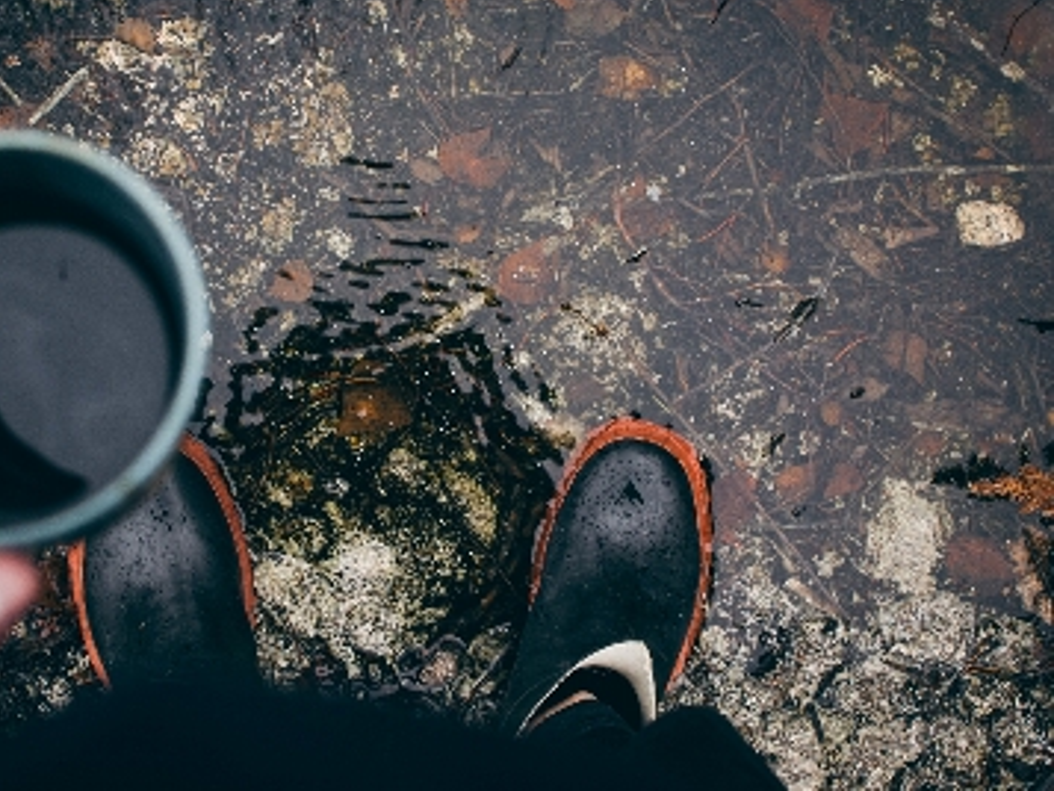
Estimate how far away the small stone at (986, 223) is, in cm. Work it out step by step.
Edges: (956, 223), (1024, 223)
True size ≈ 4.6 cm
Size in pixels = 1024 - 956 = 68 px
Focal length ≈ 1130 px
Depth = focal length * true size / size in pixels = 1130 * 4.6 / 68 = 76.4 cm
